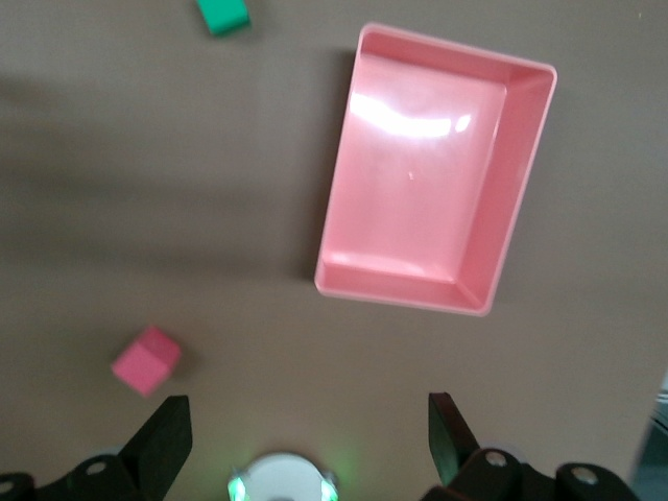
Of pixel (142, 199) and pixel (639, 278), which sits deeper in the scene?

Pixel (639, 278)

What is the Euclidean distance between pixel (142, 199) and pixel (129, 20), in cm?

22.9 cm

What's the camera depth reading for pixel (37, 442), in cm?

66.8 cm

Tell me the distance from the camera to pixel (486, 98). (Unit: cm)

56.6 cm

Report the depth value at pixel (129, 20). (Unit: cm)

50.7 cm

